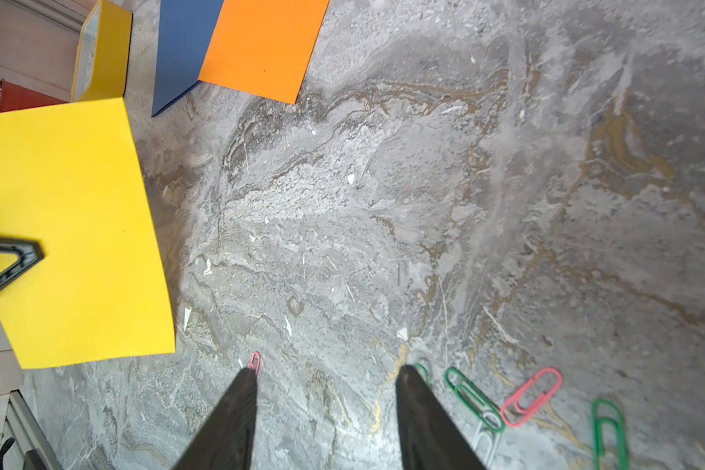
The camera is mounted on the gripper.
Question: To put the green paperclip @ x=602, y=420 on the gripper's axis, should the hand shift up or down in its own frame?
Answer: down

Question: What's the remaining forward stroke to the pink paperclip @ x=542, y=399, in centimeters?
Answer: around 1.9 centimeters

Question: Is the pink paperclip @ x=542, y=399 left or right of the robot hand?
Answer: right

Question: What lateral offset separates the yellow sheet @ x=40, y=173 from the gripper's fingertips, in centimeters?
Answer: left 22.5 centimeters

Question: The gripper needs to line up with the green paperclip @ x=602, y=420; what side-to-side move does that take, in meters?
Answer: right 0.098 meters

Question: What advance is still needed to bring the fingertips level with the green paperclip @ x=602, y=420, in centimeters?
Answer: around 0.9 centimeters

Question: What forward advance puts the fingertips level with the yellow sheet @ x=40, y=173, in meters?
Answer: around 0.166 meters

